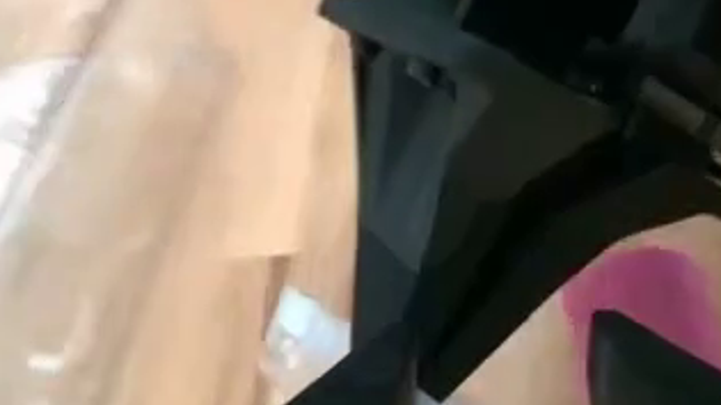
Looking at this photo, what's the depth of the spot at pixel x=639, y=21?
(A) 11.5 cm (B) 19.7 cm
A
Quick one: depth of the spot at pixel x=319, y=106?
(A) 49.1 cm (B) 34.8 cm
B
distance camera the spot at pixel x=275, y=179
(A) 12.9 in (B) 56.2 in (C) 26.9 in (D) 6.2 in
A
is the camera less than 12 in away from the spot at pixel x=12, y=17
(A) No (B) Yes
A
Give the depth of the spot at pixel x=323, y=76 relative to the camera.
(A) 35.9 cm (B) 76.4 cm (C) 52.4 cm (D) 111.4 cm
A
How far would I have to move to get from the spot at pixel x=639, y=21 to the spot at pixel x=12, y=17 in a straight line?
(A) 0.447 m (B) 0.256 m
A
